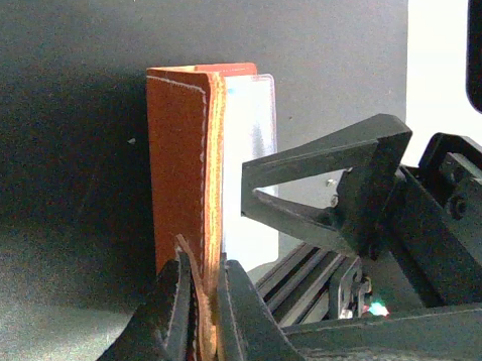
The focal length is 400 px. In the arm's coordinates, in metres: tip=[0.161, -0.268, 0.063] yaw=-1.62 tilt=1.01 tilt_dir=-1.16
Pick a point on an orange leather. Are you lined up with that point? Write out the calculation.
Orange leather: pixel (185, 95)
Spot straight below the gripper: (63, 239)
Error right in the image ≈ 0.000 m
Error up in the image ≈ 0.044 m
Image right, in the arm's axes = (cos(yaw), sin(yaw)) = (cos(-1.62), sin(-1.62)) = (-0.049, -0.999)
Image up, in the arm's axes = (-sin(yaw), cos(yaw)) = (0.999, -0.049)
Move = error right × image right + error up × image up = 0.000 × (-0.049, -0.999) + 0.044 × (0.999, -0.049) = (0.044, -0.002) m
Goal = tip + move = (0.161, -0.268) + (0.044, -0.002) = (0.205, -0.270) m
Distance to move = √(0.044² + (-0.002)²) = 0.044 m
Lined up (within 0.02 m)? 0.044 ≥ 0.02, so no
